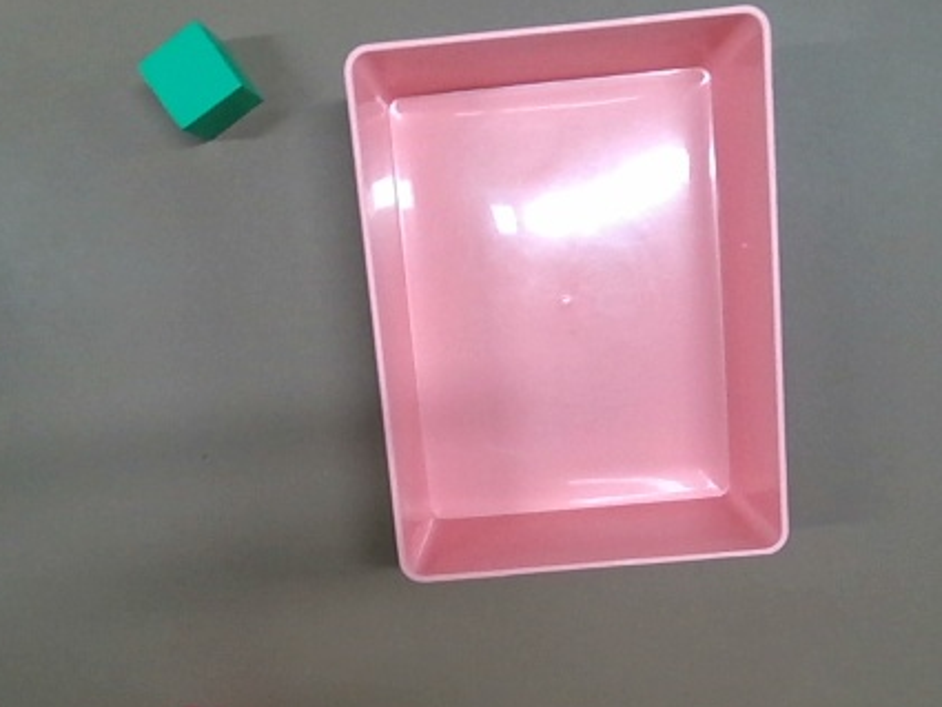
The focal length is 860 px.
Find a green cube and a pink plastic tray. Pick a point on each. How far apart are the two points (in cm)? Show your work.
Green cube: at (193, 72), depth: about 53.3 cm
Pink plastic tray: at (566, 182), depth: about 58.6 cm
Offset in the image plane: about 24.4 cm
Depth offset = 58.6 - 53.3 = 5.3 cm
Distance = sqrt(offset in the image plane^2 + depth offset^2) = sqrt(24.4^2 + 5.3^2) = 25.0 cm
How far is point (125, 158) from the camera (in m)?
0.590
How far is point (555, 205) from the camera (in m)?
0.589
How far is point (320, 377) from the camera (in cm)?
61.6
